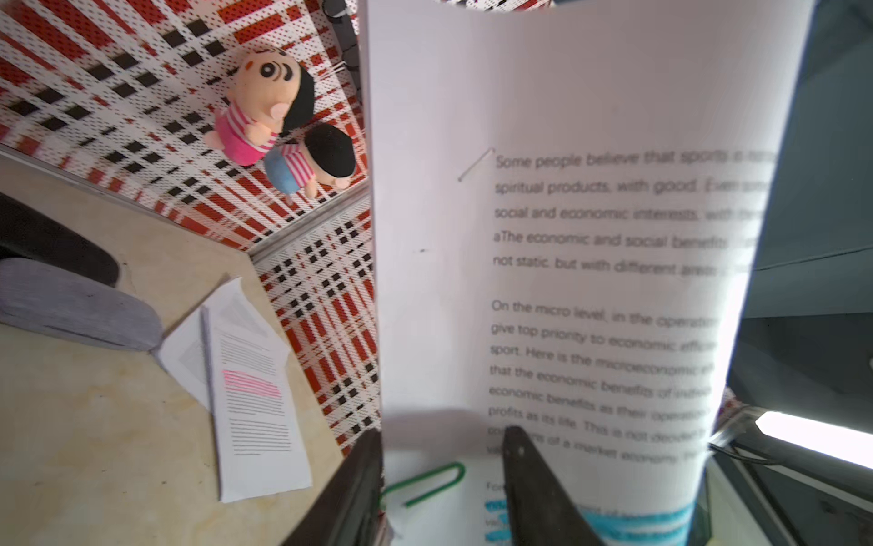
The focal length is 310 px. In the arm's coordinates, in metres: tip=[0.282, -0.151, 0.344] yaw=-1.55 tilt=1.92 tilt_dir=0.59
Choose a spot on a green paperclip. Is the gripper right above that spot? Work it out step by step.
Green paperclip: at (410, 503)
Spot straight below the gripper: (441, 443)
Gap right in the image ≈ 0.009 m, ignoring height (the point only appears left of the landing spot because of the viewpoint)
Gap up in the image ≈ 0.003 m
Image right, in the arm's axes = (cos(yaw), sin(yaw)) = (cos(-1.55), sin(-1.55)) = (0.021, -1.000)
Image up, in the arm's axes = (-sin(yaw), cos(yaw)) = (1.000, 0.021)
Move = gap right * image right + gap up * image up = 0.009 * (0.021, -1.000) + 0.003 * (1.000, 0.021) = (0.003, -0.009) m
New position = tip + move = (0.282, -0.151) + (0.003, -0.009) = (0.285, -0.160) m
Length of the move = sqrt(0.003^2 + (-0.009)^2) = 0.009 m
Lined up (within 0.02 m)? 0.009 < 0.02, so yes
